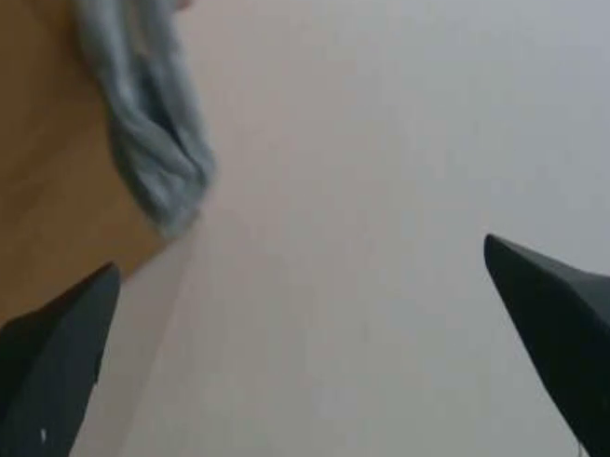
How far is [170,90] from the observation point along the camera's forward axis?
22.0 cm

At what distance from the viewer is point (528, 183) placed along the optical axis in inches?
18.67

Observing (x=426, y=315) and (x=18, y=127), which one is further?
(x=426, y=315)

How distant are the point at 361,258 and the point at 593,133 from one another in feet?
0.833

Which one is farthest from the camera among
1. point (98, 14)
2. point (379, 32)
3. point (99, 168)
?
point (379, 32)

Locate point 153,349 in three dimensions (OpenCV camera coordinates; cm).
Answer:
(-15.9, 9.5, 46.5)

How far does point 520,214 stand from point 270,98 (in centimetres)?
27.8

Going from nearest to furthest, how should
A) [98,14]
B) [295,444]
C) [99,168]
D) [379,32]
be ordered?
[98,14] < [99,168] < [295,444] < [379,32]

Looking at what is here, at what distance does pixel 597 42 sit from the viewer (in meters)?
0.505

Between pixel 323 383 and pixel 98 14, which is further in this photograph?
pixel 323 383

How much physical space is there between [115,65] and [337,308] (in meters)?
0.305

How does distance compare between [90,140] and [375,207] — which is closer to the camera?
[90,140]

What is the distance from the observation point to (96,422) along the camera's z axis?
454mm

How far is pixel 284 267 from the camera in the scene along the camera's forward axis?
1.555 ft

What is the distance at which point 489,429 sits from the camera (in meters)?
0.424

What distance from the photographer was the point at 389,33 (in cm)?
52.9

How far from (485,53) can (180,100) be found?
0.403m

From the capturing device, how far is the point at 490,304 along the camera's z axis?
450 millimetres

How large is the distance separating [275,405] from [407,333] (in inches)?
5.45

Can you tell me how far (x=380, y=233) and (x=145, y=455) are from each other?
290 millimetres

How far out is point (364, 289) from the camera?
1.518 feet

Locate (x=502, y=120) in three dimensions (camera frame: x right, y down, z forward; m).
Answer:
(0.207, -0.086, 0.492)

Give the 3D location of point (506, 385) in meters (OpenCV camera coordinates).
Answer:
(0.183, 0.108, 0.431)
